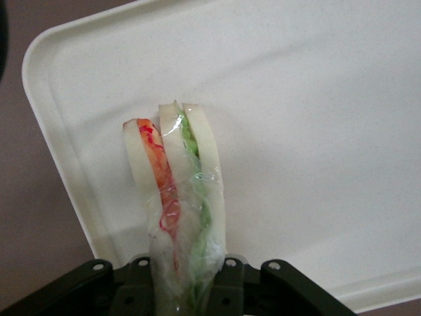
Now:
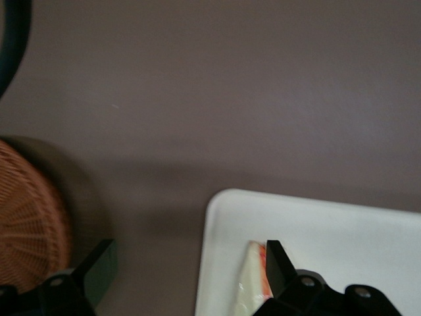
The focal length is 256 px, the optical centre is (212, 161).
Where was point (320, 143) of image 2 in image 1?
out of view
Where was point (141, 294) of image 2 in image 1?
[14, 285]
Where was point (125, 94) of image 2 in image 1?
out of view
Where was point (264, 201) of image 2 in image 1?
[114, 38]
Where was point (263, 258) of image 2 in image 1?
[158, 137]
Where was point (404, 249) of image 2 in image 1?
[368, 16]
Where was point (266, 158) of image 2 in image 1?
out of view
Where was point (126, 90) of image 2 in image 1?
out of view
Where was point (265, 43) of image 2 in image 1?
out of view
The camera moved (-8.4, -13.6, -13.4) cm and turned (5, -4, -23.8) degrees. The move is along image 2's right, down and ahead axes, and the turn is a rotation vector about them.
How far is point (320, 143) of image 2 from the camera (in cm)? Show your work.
Same point in image 1: out of view, so can't triangulate
Depth ≈ 30.7 cm
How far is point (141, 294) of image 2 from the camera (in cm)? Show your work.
Same point in image 1: (14, 285)
Lens distortion: small
Without the rotation = (14, 285) rotated by (-5, 4, 23.8) degrees = (-1, 219)
Disparity in x = -1 − 141 = -142 px
Pixels from centre = -1 − 212 = -213 px
Depth = (focal length × move right − pixels from centre × move ahead) / disparity = (256 × (-8.4) − (-213) × (-13.4)) / (-142) = (-2150.4 − 2854.2) / (-142) = -5004.6 / (-142) = 35.2 cm
